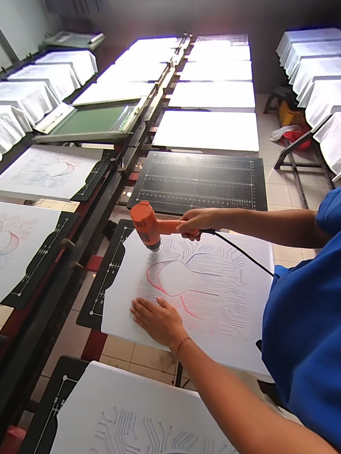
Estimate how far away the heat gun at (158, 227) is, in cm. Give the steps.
Edges: (131, 208), (175, 233)
Physical size ≈ 14.7 cm
Size in the image = √((175 − 131)² + (233 − 208)²) = 51 px
Focal length ≈ 170 px
Distance from the camera = focal length × physical size ÷ size in the image = 170 × 14.7 ÷ 51 = 49.0 cm
